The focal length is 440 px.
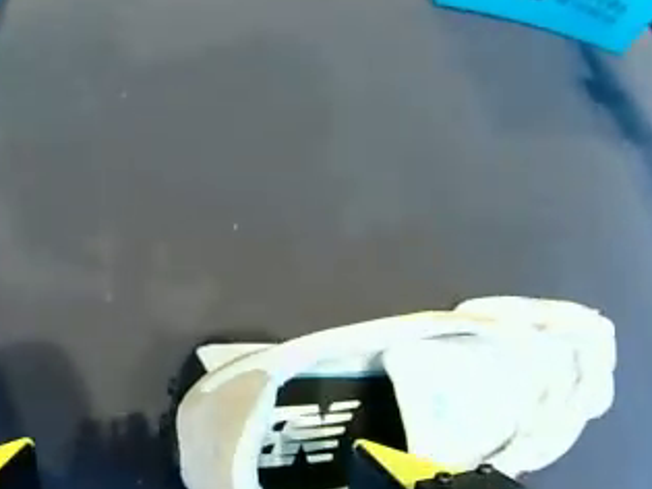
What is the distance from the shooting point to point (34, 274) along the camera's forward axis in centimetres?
21.5

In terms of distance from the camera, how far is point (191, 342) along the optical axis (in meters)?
0.23

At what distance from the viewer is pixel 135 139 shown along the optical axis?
25.8 centimetres

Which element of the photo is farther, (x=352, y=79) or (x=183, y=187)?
(x=352, y=79)

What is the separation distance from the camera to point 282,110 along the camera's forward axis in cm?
29.3

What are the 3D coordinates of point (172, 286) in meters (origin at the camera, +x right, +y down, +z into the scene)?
(-0.087, 0.024, 0.237)

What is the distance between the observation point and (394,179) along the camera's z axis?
0.30 metres

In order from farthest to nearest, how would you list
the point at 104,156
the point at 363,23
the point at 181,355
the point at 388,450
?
the point at 363,23
the point at 104,156
the point at 181,355
the point at 388,450

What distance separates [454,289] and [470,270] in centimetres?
2.1

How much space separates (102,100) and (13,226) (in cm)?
10.6

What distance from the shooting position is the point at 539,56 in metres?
0.41

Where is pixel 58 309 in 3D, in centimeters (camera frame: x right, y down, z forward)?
(-15.0, 3.6, 21.4)

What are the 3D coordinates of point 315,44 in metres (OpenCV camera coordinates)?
(0.000, -0.157, 0.322)

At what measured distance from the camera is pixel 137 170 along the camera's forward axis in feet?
0.83

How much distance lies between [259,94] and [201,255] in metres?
0.12

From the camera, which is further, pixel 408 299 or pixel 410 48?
pixel 410 48

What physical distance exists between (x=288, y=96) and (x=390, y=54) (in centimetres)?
10.6

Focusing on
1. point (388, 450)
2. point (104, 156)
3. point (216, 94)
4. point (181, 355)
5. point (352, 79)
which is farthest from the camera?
point (352, 79)

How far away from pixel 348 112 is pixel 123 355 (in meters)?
0.22

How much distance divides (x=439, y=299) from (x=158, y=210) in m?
0.19

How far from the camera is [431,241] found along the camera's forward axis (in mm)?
296

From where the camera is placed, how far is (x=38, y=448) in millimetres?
186

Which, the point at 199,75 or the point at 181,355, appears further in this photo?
the point at 199,75
